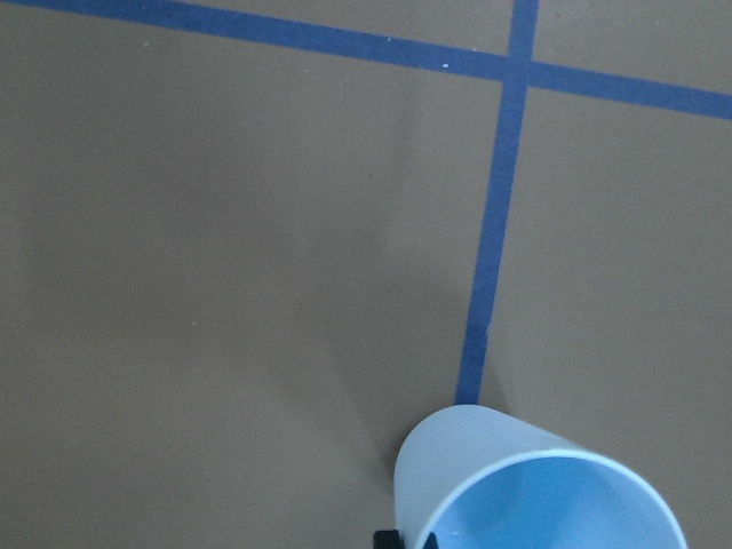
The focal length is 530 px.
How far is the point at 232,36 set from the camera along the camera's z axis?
199 mm

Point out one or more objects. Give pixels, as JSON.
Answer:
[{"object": "cup", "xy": [536, 480]}]

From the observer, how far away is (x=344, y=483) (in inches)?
8.62

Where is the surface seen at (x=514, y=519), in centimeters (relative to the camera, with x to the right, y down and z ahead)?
(6.1, 10.0, 21.7)

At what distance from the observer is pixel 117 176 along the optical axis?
0.20 m

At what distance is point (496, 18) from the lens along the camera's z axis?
0.21m

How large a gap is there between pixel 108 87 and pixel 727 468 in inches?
11.83

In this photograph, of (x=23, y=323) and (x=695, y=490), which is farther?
(x=695, y=490)

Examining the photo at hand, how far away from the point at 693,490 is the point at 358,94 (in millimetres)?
222

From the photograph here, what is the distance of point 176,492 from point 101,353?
6.3 cm

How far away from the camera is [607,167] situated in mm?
215

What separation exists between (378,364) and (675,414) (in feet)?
0.43

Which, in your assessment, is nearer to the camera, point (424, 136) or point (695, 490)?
point (424, 136)

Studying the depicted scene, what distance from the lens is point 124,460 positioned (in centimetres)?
21.1

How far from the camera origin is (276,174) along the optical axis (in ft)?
0.67

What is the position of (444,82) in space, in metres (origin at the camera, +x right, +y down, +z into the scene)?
(0.031, -0.076, 0.207)

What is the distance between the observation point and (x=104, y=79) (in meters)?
0.20
